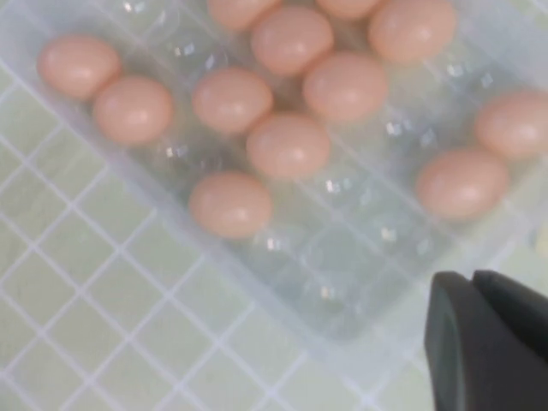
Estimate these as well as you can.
Estimate depth: the box located at <342, 282>. (in centimetres) Answer in a sentence.
I'd say 34.6 centimeters.

Any idea how far the box located at <342, 282> is from the spot at <56, 228> (centimetres)? Tell me briefly.
Somewhere around 20.5 centimeters.

how about the spot at <366, 256>, is it farther than 70 centimeters from the camera
True or false?
False.

Camera distance of the spot at <150, 65> (centimetres)? Tell me briefly.
Around 36.3 centimeters.

Find the distance between the spot at <223, 286> and the camera. (in centimetres) Tell me briefly.
Maybe 35.7 centimeters.

